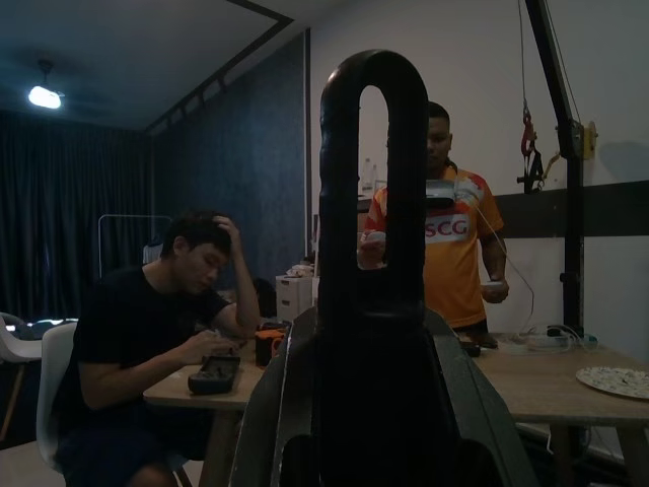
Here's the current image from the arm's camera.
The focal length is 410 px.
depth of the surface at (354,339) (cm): 7.9
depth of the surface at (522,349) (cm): 115.4
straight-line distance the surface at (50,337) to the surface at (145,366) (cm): 37.8
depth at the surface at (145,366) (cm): 109.7
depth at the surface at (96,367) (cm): 108.6
